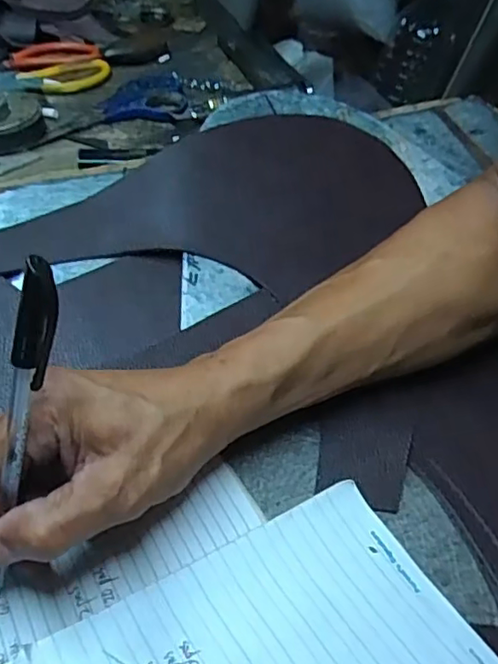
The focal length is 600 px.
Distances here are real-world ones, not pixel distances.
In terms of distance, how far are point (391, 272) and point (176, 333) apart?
133 mm

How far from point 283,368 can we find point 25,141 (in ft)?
1.187

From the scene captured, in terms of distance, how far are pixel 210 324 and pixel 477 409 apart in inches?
6.52

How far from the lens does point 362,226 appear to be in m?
0.447

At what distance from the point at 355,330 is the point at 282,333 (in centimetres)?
3.8

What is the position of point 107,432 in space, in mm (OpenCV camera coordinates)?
(-58, 41, 244)

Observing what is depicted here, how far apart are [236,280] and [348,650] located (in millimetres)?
230

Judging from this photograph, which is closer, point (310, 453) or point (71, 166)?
point (310, 453)

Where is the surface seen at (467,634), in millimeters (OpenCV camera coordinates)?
(95, 132, 267)

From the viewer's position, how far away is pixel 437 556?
300 mm

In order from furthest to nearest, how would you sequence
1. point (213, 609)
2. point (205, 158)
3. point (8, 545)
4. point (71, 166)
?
1. point (71, 166)
2. point (205, 158)
3. point (213, 609)
4. point (8, 545)

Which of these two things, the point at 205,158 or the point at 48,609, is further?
the point at 205,158

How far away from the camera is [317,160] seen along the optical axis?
47.4 cm

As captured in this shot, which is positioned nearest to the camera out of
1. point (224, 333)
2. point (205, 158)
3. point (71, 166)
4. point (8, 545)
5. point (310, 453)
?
point (8, 545)

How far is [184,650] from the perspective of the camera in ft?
0.790

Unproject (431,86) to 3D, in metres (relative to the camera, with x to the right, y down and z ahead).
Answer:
(0.519, -0.702, 1.751)

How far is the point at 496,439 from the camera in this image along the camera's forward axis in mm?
347

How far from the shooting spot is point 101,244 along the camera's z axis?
41.9 cm

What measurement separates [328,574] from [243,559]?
40mm

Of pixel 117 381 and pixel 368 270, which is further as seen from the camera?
pixel 368 270

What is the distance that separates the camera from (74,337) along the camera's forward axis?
367 millimetres

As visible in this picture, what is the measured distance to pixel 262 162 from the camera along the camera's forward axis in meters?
0.460

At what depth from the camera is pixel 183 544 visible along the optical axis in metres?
0.280
